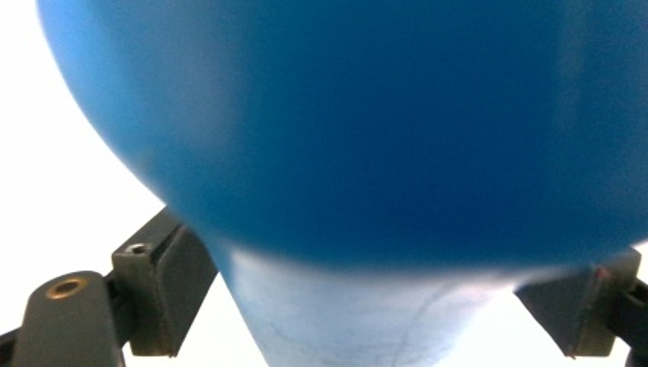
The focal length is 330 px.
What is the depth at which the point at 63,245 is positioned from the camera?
0.606ft

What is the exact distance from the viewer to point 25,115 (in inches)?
9.88

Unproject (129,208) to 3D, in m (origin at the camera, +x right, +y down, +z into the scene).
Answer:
(-0.118, 0.016, 0.200)

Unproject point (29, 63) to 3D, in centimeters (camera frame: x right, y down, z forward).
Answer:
(-26.1, -10.6, 29.4)

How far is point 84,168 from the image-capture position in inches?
8.58

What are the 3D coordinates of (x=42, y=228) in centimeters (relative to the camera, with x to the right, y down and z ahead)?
(-16.3, 2.6, 19.1)

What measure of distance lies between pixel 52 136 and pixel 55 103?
0.041 metres

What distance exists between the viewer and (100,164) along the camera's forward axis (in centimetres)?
22.0

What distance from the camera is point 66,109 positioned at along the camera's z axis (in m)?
0.255

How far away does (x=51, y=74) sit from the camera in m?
0.284

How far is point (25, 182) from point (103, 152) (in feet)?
0.156

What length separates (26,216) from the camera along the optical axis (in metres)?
0.196

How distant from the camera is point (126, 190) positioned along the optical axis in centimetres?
20.7

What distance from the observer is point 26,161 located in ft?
0.729
